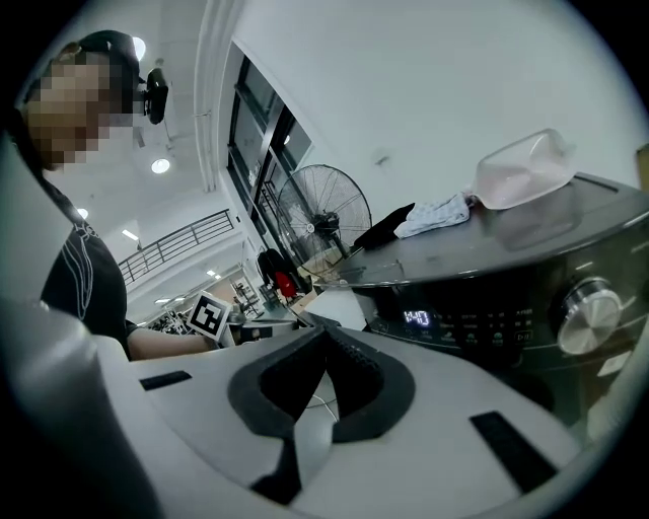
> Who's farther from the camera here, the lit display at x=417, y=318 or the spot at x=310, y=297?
spot at x=310, y=297
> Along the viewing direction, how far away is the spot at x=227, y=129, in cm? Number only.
282.3
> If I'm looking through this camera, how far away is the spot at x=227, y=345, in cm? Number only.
19.8
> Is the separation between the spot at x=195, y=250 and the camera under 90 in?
No
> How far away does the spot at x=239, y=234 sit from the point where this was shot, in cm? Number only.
486.2
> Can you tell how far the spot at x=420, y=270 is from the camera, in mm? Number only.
166
